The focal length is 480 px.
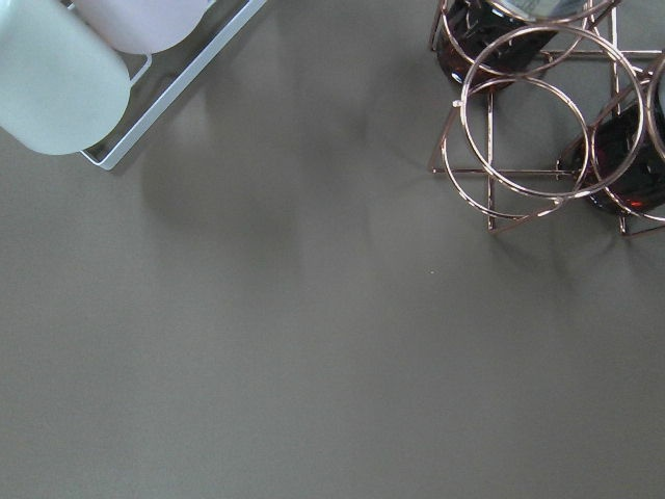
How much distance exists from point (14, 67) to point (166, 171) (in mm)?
148

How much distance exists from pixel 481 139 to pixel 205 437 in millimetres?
289

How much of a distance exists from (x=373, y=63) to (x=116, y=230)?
0.747ft

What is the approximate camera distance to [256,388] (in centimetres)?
34.3

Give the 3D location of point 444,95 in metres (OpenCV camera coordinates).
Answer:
(0.081, -0.115, 0.354)

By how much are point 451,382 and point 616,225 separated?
15.9cm

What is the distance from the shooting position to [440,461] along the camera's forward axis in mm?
330

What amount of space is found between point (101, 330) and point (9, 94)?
184 mm

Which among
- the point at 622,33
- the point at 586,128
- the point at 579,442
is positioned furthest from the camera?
the point at 622,33

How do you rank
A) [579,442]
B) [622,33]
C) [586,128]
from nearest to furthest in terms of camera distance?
[586,128] → [579,442] → [622,33]

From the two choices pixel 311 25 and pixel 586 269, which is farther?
pixel 311 25

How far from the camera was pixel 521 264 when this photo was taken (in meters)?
0.34

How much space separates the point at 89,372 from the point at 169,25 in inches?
9.65

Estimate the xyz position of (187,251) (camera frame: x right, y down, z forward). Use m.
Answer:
(-0.107, -0.001, 0.355)

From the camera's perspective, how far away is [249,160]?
14.12 inches

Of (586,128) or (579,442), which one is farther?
(579,442)

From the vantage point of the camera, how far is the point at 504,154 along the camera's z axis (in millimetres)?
346

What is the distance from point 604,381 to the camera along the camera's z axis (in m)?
0.33

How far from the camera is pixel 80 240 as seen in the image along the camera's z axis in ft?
1.19

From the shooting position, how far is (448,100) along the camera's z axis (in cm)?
35.3

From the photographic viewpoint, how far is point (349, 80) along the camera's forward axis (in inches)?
14.17

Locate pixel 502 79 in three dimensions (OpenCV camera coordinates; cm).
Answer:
(10.6, -10.8, 30.1)
